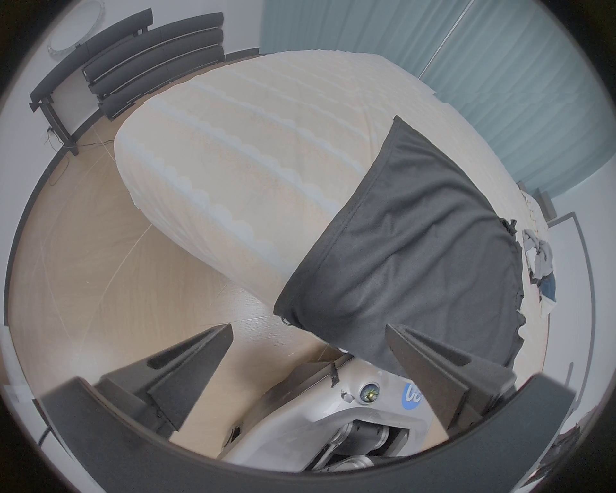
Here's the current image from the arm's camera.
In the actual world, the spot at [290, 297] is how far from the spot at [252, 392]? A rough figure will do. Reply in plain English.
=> About 54 centimetres, straight-line.
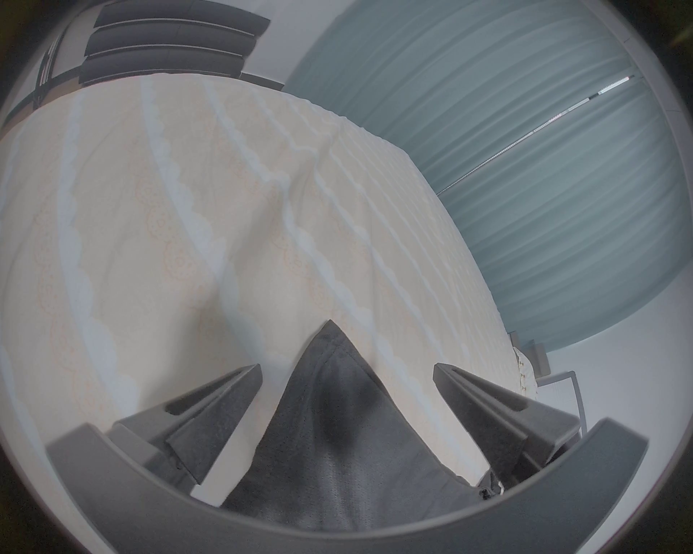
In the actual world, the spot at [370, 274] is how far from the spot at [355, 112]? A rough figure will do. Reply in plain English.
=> About 158 centimetres, straight-line.
